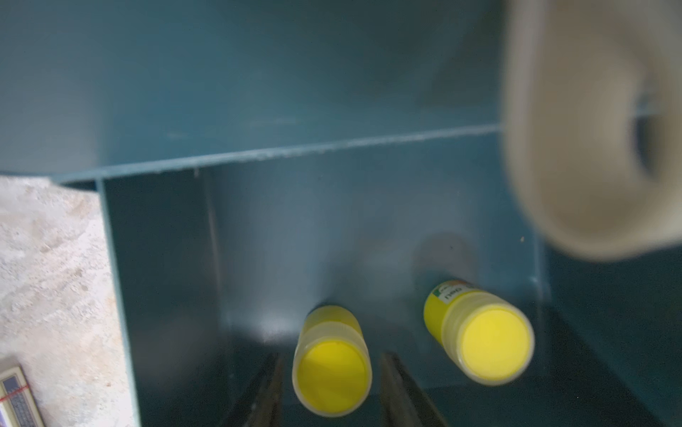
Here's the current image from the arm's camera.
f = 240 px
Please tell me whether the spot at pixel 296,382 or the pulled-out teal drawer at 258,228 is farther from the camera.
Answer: The pulled-out teal drawer at 258,228.
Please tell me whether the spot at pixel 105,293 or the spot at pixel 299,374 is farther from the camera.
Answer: The spot at pixel 105,293.
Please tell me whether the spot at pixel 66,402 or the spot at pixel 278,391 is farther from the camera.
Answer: The spot at pixel 66,402.
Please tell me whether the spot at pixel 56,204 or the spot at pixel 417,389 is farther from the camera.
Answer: The spot at pixel 56,204.
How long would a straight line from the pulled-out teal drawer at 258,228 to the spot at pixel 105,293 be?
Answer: Approx. 172 millimeters.
